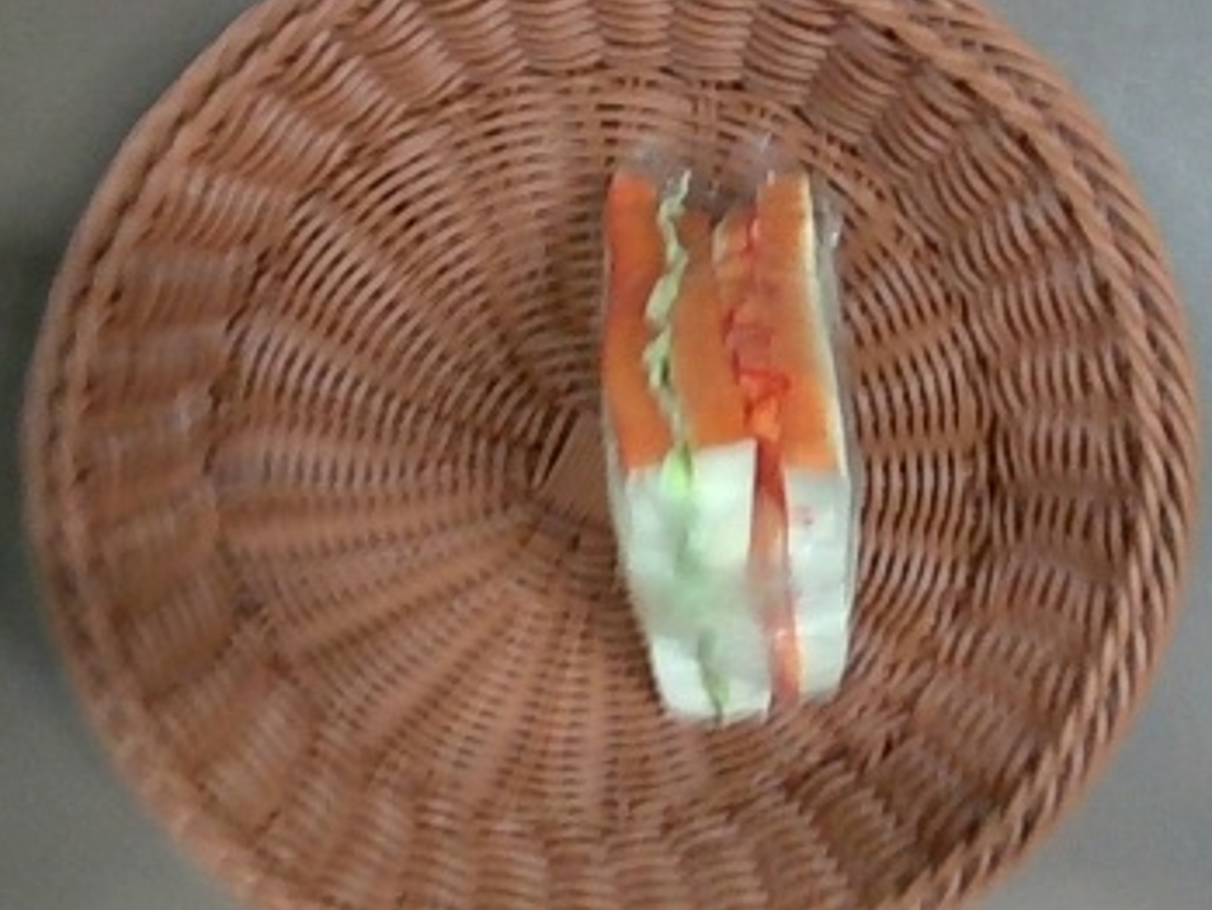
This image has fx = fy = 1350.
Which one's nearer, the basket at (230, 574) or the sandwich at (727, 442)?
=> sandwich
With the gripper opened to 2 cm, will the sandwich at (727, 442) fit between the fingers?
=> No.
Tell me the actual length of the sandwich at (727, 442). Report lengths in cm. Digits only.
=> 14.1
